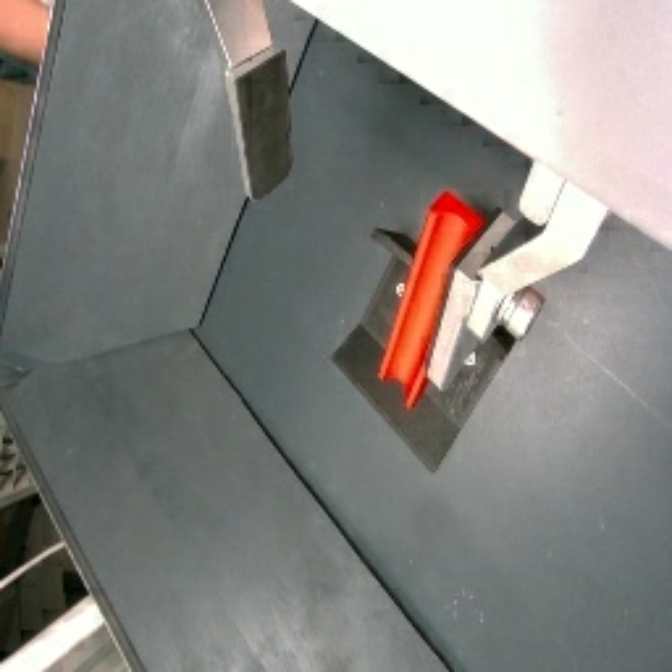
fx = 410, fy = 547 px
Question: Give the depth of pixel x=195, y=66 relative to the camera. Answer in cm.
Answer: Approx. 39.8 cm.

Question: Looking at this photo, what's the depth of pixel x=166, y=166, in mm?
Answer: Approx. 431 mm.

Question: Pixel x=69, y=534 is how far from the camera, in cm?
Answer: Approx. 43.2 cm.

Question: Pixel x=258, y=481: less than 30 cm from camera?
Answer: No.

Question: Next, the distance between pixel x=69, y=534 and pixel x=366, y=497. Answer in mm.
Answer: Approx. 317 mm.

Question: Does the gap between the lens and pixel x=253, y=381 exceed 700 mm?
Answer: No.

